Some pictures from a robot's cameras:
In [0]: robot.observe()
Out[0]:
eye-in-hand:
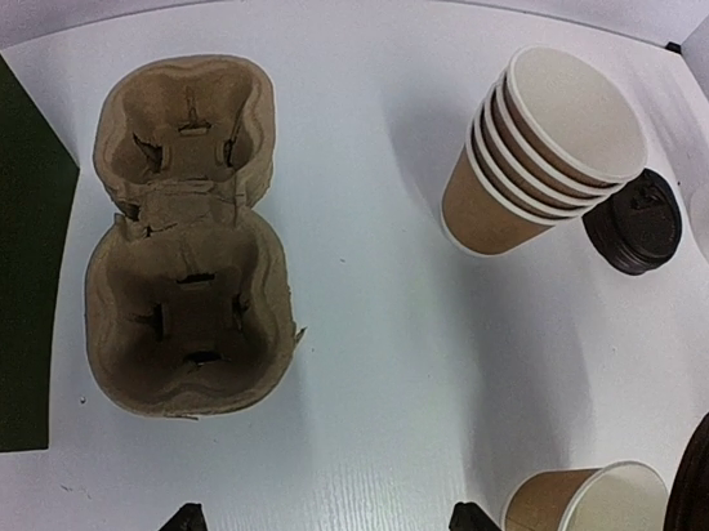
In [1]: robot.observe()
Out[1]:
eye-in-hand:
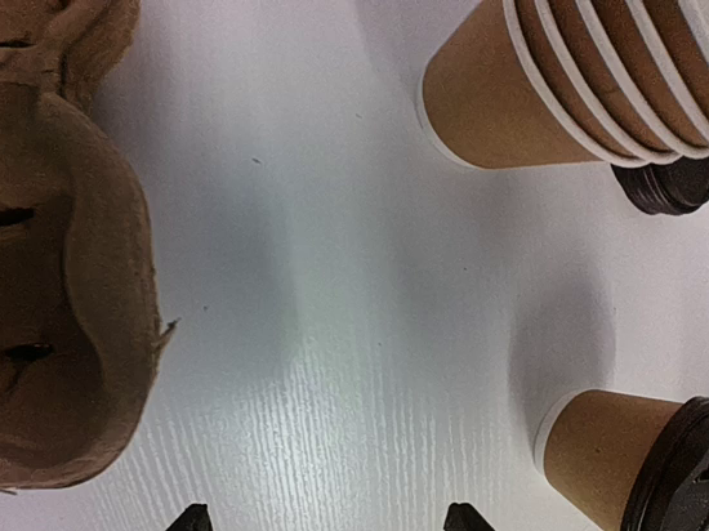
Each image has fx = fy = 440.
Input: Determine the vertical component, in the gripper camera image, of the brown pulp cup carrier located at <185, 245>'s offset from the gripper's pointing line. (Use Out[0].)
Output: Jog 1.9 centimeters up.
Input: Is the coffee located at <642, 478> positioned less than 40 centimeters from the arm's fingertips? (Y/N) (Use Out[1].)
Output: Y
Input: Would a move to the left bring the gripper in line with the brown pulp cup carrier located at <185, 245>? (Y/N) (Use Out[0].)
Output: Y
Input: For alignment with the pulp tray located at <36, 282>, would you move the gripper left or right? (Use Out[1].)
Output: Left, that's it.
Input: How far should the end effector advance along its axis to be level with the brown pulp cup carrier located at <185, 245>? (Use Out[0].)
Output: The brown pulp cup carrier located at <185, 245>: 15.4 centimeters.
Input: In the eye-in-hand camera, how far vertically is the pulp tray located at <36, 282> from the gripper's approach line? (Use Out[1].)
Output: 4.1 centimeters up in the tool frame.
